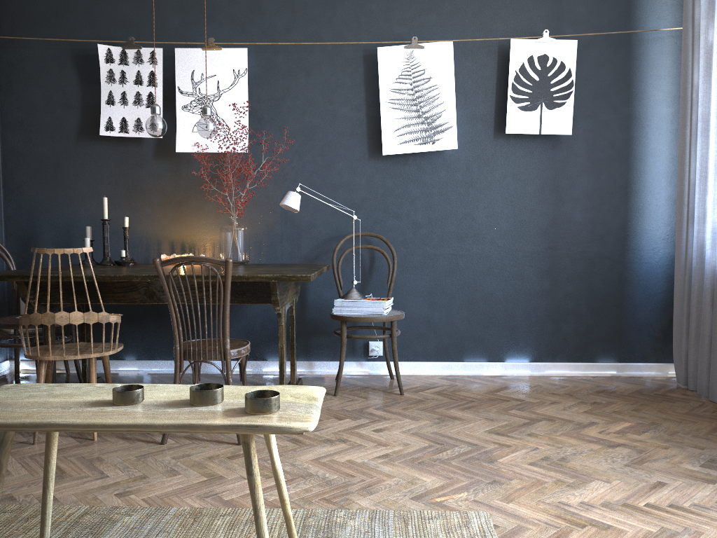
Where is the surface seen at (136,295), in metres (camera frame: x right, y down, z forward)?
(-1.10, 0.08, 3.07)

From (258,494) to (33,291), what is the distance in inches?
91.4

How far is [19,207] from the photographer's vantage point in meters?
4.08

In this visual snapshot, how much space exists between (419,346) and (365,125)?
57.6 inches

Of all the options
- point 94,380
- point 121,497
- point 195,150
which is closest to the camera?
point 121,497

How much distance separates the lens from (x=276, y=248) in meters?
4.03

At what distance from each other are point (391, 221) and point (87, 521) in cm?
256

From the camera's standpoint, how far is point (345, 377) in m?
3.95

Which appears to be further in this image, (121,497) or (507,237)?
(507,237)

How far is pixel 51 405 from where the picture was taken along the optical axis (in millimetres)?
1291

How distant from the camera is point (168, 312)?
4.08 metres

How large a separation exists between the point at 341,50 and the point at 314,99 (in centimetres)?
35

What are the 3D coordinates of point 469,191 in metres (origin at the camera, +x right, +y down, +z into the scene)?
(0.71, -0.56, 3.96)

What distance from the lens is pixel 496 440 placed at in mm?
2721

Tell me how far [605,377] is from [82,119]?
3737 millimetres

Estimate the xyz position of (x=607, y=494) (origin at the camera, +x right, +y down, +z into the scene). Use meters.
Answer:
(0.86, 0.75, 2.15)

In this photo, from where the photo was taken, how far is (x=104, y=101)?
12.8 feet

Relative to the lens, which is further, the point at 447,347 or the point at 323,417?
the point at 447,347

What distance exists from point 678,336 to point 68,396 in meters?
3.48

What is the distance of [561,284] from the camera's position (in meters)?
3.98

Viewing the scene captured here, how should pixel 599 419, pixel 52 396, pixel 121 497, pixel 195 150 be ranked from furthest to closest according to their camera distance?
pixel 195 150 > pixel 599 419 > pixel 121 497 > pixel 52 396

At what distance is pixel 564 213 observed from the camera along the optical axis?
3.95 meters

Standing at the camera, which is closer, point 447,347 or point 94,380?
point 94,380
